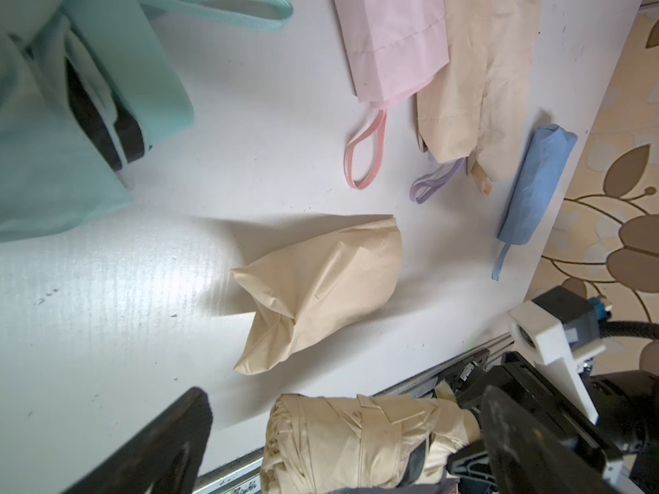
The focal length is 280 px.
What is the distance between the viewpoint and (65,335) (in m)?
0.15

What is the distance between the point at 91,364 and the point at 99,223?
74mm

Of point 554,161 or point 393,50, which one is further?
point 554,161

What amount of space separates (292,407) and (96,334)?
0.12 metres

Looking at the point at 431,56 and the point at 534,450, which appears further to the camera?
the point at 431,56

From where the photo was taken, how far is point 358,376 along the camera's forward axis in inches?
12.32

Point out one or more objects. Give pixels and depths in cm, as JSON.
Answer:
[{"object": "bared umbrella", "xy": [362, 440], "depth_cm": 18.5}]

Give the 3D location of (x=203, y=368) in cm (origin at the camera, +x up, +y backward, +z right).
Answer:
(-7.8, -19.6, -8.7)

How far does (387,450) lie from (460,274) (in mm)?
272

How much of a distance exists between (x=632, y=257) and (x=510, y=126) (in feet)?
1.87

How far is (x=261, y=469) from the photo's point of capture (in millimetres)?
190

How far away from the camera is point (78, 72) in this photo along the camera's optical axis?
9.4cm

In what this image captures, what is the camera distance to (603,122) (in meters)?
0.59

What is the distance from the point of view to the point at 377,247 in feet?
0.69

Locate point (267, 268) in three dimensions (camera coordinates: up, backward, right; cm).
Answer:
(-1.3, -18.1, -3.9)

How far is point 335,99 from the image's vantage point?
0.19 meters

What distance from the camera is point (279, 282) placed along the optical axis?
17.8 cm

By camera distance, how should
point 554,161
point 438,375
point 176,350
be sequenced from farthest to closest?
point 438,375 > point 554,161 > point 176,350
